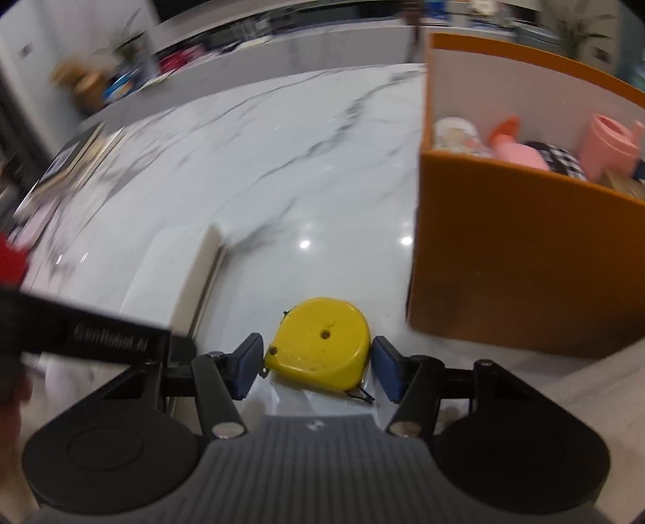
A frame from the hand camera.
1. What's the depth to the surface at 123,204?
14.2 inches
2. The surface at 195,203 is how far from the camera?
12.3 inches
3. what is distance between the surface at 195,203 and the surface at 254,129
6.2 inches
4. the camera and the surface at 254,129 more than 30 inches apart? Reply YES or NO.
NO
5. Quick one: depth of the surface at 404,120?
13.2 inches
